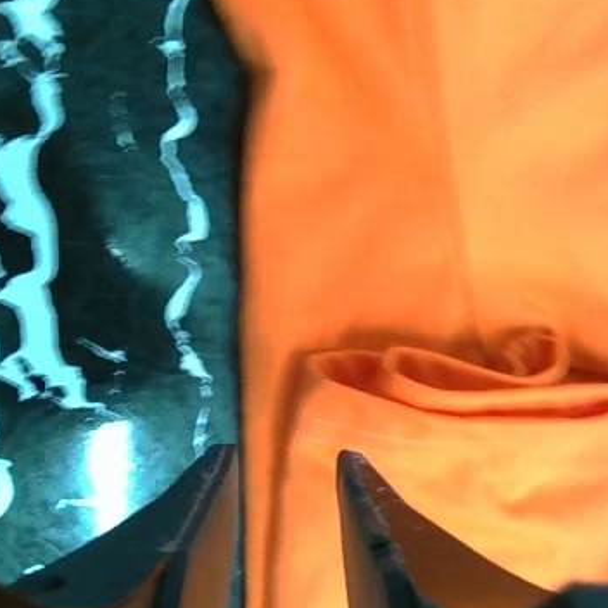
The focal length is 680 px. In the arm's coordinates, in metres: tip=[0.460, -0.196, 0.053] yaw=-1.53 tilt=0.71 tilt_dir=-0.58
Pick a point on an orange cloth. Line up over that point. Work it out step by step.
Orange cloth: at (529, 192)
Spot straight below the gripper: (224, 413)
Gap right in the picture ≈ 0.083 m
Gap up in the picture ≈ 0.059 m
Picture right, in the arm's axes = (cos(yaw), sin(yaw)) = (cos(-1.53), sin(-1.53)) = (0.041, -0.999)
Picture up, in the arm's axes = (-sin(yaw), cos(yaw)) = (0.999, 0.041)
Move = gap right × picture right + gap up × picture up = 0.083 × (0.041, -0.999) + 0.059 × (0.999, 0.041) = (0.062, -0.080) m
Target = tip + move = (0.460, -0.196) + (0.062, -0.080) = (0.522, -0.276) m
Length of the move = √(0.062² + (-0.080)²) = 0.101 m
Lined up to begin with (within 0.02 m)? 0.101 ≥ 0.02, so no
